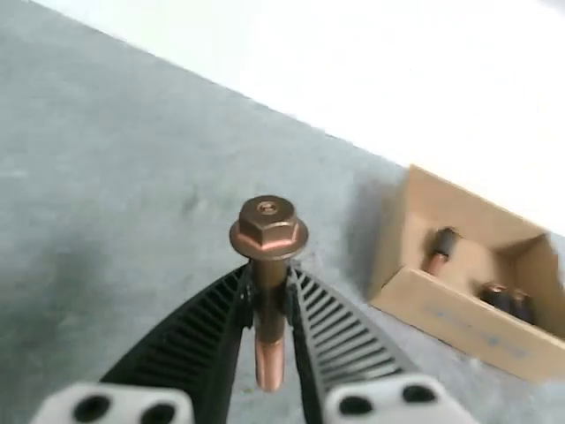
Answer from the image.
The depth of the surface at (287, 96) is 468 mm.
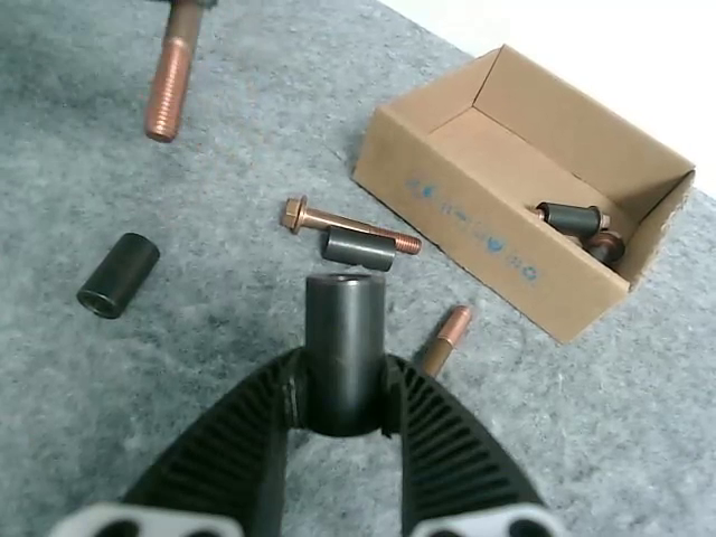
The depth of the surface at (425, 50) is 429 mm.
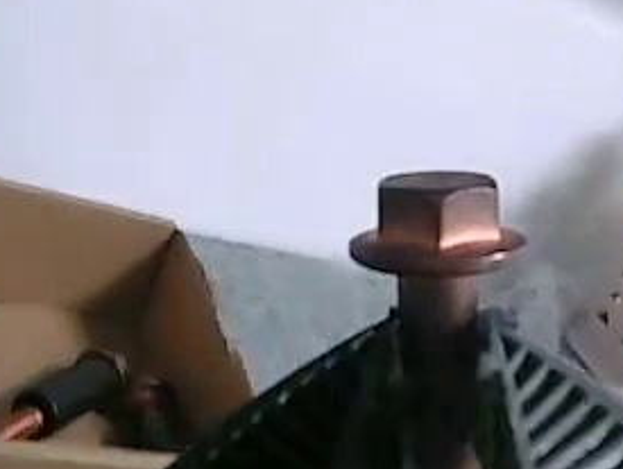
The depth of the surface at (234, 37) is 492 mm.
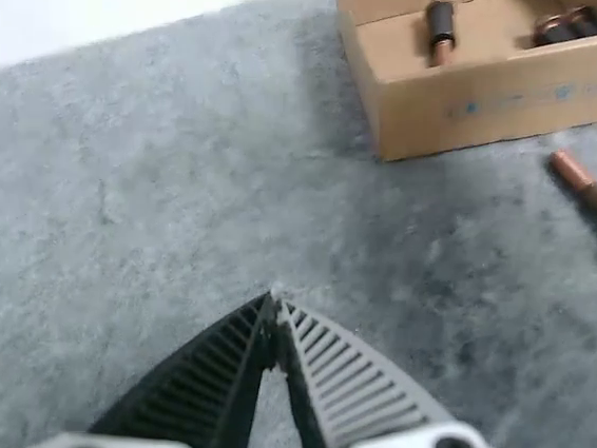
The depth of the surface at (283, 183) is 266 mm.
